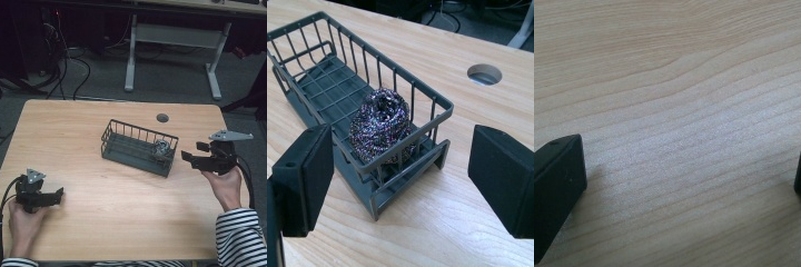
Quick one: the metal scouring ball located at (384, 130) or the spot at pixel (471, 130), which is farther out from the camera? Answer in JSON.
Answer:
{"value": "spot at pixel (471, 130)"}
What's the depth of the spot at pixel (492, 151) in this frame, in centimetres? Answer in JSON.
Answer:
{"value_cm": 8.9}
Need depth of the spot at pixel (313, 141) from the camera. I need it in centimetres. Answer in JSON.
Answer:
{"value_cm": 8.3}
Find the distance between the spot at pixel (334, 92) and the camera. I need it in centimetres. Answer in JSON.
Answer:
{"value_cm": 31.2}
